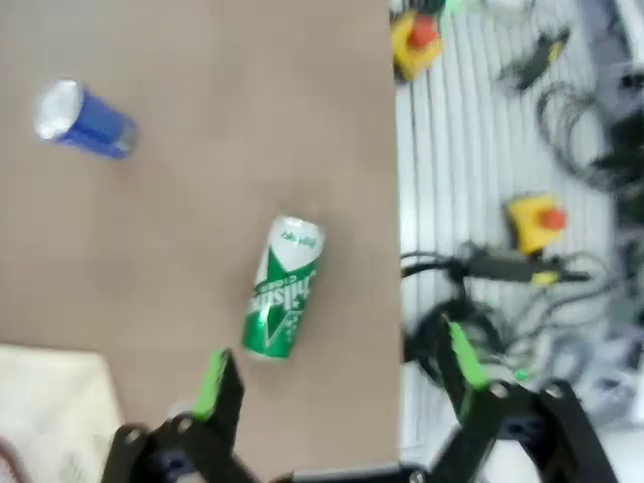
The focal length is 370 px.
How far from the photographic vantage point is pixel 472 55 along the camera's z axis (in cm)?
52.0

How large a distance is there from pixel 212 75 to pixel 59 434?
19.54 inches

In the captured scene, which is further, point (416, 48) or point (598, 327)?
point (598, 327)

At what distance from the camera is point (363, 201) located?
37.6 cm

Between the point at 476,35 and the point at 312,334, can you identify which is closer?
the point at 312,334

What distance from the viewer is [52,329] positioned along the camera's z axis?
0.346 meters

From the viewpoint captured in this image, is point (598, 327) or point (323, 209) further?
point (598, 327)

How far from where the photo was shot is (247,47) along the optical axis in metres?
0.352

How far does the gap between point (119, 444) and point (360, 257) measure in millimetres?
316

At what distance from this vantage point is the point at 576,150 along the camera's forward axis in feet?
1.796

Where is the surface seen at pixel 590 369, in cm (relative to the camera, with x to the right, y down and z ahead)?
(53.7, 24.6, 56.7)

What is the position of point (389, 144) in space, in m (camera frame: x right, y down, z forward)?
(0.071, -0.110, 0.375)

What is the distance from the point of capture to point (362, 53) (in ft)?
1.204

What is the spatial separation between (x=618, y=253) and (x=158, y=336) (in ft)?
4.040

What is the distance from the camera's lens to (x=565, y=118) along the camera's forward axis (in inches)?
21.35

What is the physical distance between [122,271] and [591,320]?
2.518 ft

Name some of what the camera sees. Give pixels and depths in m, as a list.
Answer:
- table (201, 202): 0.358 m

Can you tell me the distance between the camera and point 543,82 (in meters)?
0.536
